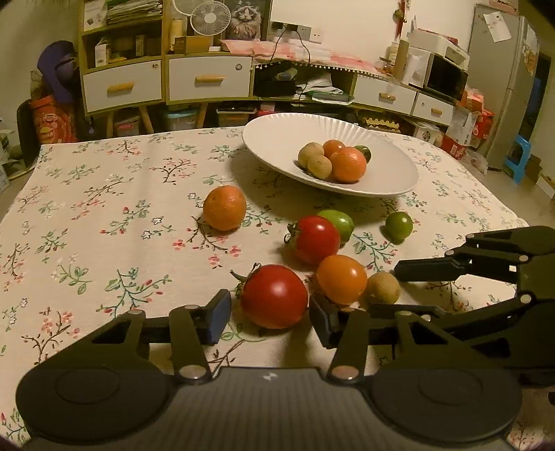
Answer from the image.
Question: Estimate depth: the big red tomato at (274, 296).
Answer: 14 cm

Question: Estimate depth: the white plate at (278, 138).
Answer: 31 cm

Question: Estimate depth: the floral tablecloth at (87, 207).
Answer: 21 cm

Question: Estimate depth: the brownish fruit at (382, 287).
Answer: 16 cm

